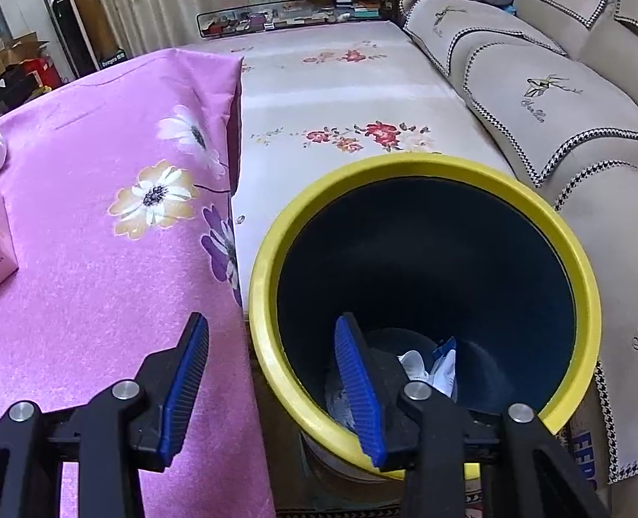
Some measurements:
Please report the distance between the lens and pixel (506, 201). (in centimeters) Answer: 25.9
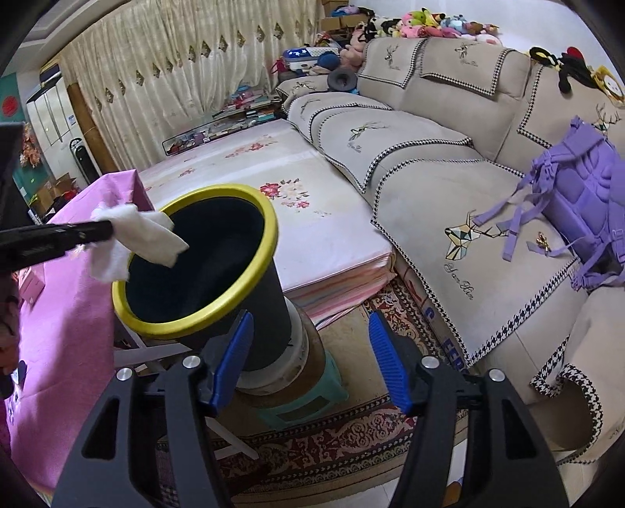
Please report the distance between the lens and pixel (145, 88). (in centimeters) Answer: 168.6
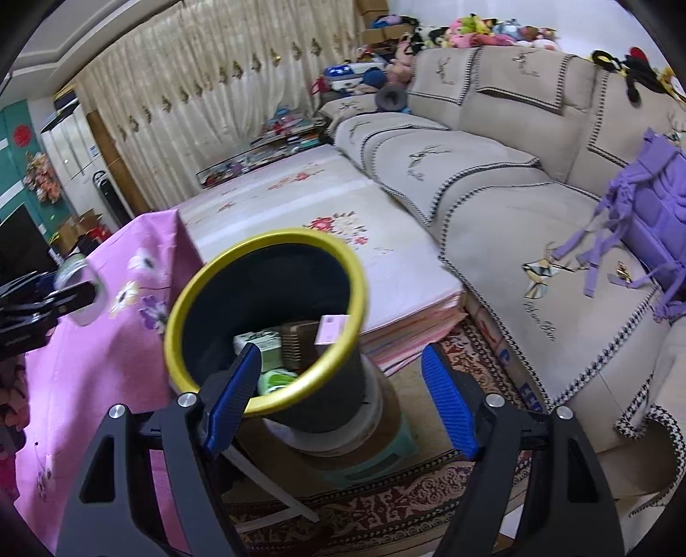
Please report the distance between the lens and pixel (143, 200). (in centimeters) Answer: 221.9
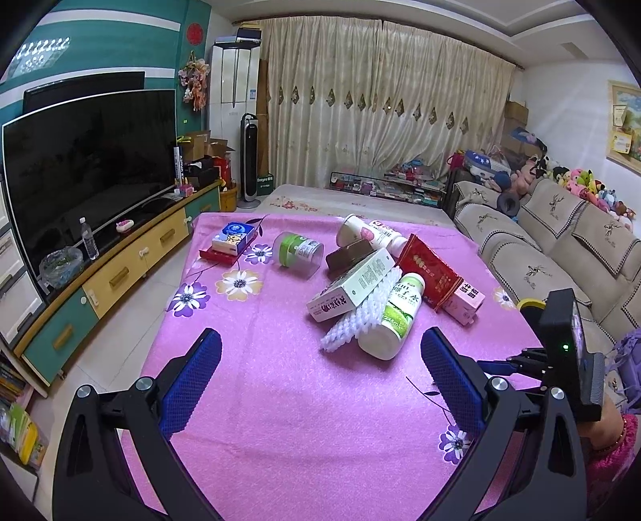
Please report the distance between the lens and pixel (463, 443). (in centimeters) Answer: 17.4
